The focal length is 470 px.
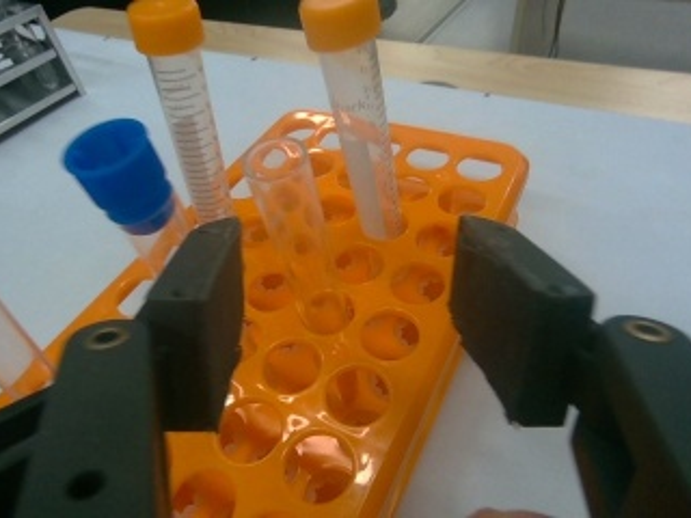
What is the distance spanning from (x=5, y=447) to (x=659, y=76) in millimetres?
431

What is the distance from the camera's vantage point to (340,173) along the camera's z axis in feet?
0.673

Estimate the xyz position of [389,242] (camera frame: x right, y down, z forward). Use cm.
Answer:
(1.6, -0.6, 17.4)

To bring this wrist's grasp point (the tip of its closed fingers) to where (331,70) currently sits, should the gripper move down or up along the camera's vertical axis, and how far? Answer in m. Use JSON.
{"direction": "up", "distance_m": 0.059}

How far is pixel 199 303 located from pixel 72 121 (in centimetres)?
37.2

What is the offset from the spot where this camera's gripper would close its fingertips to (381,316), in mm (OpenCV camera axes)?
(10, 12, 41)

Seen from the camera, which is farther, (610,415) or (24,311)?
(24,311)

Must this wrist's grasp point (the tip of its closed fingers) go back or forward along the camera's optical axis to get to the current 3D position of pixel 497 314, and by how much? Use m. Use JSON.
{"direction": "back", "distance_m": 0.025}

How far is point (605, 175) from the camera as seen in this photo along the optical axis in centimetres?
25.7

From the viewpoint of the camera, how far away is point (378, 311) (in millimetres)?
154

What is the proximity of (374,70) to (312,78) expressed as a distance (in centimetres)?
25.2

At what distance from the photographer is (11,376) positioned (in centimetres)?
12.3

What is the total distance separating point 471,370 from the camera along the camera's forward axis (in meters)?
0.191

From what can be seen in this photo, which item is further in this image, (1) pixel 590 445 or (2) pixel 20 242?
(2) pixel 20 242

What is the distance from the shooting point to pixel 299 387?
0.143 metres

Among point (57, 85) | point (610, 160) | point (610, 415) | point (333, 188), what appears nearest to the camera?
point (610, 415)

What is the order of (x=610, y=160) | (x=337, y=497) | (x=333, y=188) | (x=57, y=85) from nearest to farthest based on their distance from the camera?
(x=337, y=497), (x=333, y=188), (x=610, y=160), (x=57, y=85)

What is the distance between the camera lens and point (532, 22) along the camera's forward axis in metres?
1.414

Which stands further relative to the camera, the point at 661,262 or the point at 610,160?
the point at 610,160

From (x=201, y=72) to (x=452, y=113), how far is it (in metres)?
0.203

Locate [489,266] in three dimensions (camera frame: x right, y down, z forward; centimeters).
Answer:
(2.6, 0.1, 8.9)

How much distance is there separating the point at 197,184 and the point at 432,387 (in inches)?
4.34

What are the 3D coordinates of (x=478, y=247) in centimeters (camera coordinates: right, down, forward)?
(2.6, -0.2, 9.3)

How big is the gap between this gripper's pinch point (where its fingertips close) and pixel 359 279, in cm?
5.8

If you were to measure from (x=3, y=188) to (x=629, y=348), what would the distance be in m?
0.372

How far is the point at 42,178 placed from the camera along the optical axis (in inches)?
12.34

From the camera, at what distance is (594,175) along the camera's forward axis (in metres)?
0.258
